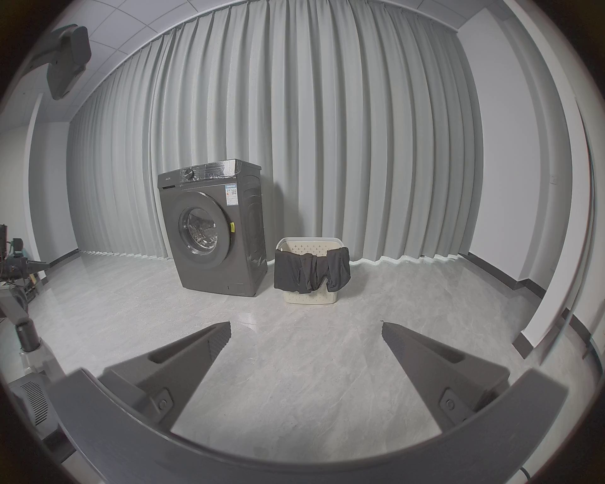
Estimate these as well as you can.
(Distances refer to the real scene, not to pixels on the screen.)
Operator: how far away is pixel (271, 194) from pixel (323, 247)
Robot: 656mm
Operator: how far away is pixel (270, 251) from pixel (243, 99)
Robot: 1366mm
Operator: how far away is pixel (209, 169) from pixel (417, 159)
Robot: 1617mm
Operator: Which object has the greater depth, pixel (323, 247) or pixel (295, 182)?
Robot: pixel (295, 182)
Operator: How far does the camera sit from pixel (243, 99)?
Robot: 1060mm
Operator: Determine whether pixel (209, 169) or pixel (271, 194) is closer to the camera.
Robot: pixel (209, 169)
Operator: I want to know how far pixel (270, 251) is from the camera.
Robot: 1478mm
Operator: please estimate depth for pixel (417, 159)
Robot: 1189mm
